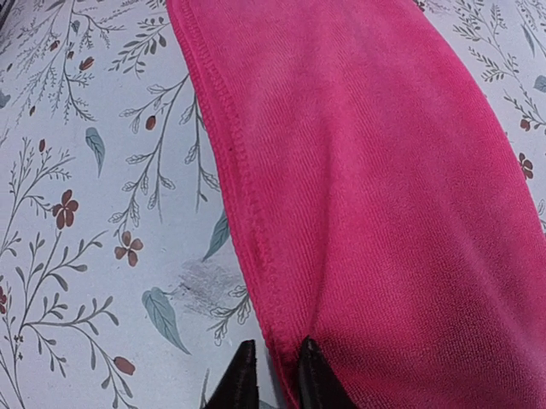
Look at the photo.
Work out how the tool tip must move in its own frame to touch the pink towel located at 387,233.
right 1.7 in, up 1.2 in, forward 1.2 in

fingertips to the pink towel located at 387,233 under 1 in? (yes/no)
no

